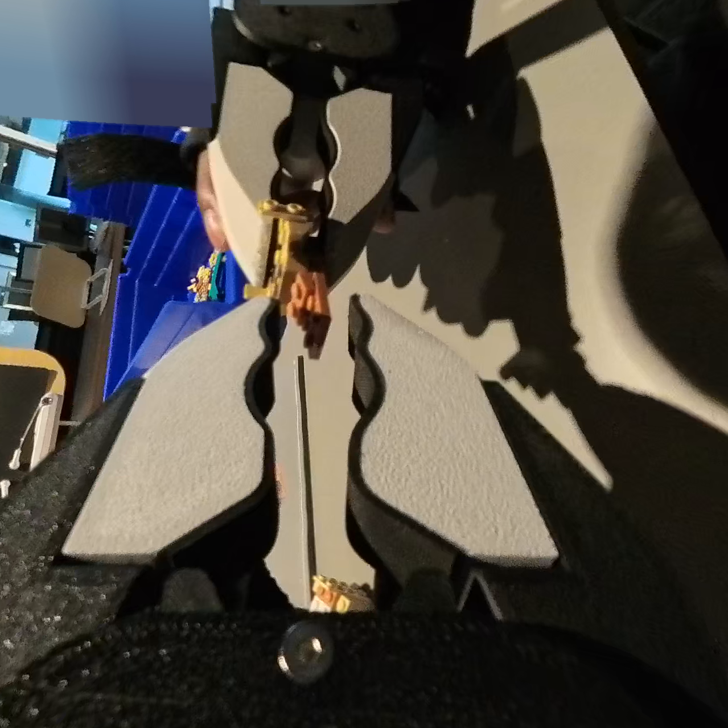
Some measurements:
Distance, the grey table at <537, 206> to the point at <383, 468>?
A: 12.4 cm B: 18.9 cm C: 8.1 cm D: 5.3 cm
B
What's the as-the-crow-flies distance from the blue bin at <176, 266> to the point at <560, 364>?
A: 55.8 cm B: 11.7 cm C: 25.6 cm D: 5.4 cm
A
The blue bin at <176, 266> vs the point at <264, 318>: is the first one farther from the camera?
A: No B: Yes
B
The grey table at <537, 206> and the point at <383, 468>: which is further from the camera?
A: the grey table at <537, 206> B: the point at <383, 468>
A
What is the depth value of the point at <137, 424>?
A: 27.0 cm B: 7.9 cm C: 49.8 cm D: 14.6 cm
B
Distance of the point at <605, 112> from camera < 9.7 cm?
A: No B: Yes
A
